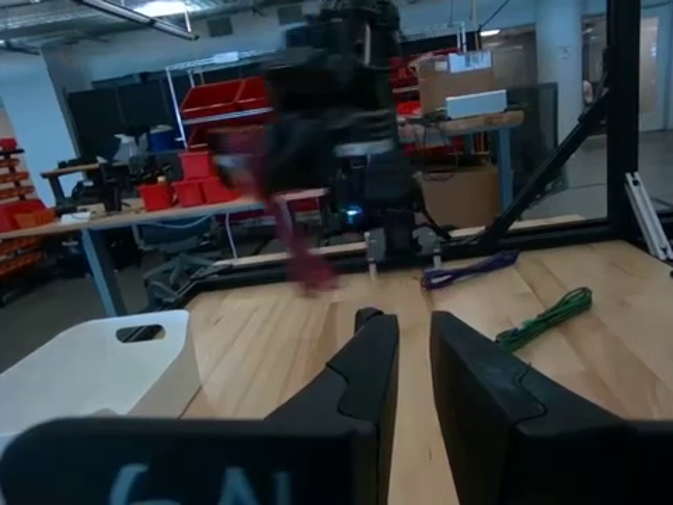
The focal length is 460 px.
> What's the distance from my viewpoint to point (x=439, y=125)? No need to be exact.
Estimated at 213 centimeters.
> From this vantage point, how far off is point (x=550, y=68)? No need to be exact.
The camera is 410 centimeters from point (x=550, y=68).
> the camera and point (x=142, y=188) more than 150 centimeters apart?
Yes
